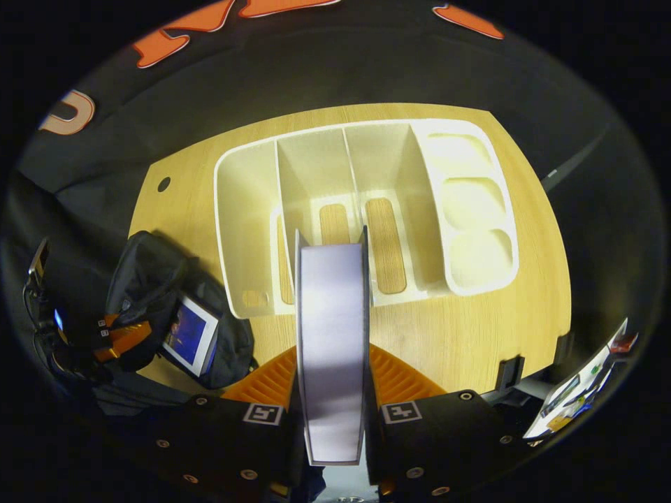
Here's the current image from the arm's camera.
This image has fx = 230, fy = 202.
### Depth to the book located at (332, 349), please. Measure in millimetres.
Around 115 millimetres.

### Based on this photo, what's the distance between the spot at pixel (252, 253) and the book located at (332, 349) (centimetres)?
Estimated: 25.3 centimetres.

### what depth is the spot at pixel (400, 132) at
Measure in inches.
Estimated at 8.9 inches.

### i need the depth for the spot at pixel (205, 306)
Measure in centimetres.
Roughly 35.2 centimetres.

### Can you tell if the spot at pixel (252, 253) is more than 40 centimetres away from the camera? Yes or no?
No.

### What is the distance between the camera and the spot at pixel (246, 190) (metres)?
I'd say 0.309 metres.

